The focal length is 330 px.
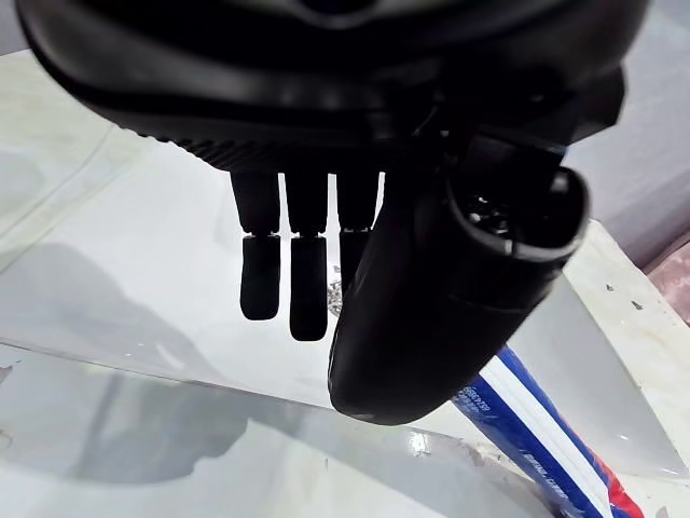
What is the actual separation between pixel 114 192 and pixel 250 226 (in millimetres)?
207

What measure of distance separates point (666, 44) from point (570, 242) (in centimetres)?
56.8

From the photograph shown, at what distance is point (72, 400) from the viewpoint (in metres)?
0.146

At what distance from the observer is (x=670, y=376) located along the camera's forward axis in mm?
324

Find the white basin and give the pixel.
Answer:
[128, 259]

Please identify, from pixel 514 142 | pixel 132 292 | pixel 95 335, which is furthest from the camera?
pixel 132 292

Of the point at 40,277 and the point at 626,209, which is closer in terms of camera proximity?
the point at 40,277

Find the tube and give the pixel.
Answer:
(538, 437)

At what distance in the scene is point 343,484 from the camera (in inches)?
6.23

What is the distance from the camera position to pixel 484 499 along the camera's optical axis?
17.4 cm

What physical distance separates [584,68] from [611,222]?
67.0cm

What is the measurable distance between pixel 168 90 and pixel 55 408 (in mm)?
165

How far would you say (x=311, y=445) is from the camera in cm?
16.7

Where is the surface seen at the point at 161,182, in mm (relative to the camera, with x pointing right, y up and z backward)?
(-174, 79, -287)

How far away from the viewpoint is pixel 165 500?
130 mm

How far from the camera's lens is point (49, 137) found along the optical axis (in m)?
0.282

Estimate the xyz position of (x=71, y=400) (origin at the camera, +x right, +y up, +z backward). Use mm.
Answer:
(-129, -57, -145)

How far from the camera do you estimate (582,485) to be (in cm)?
12.1
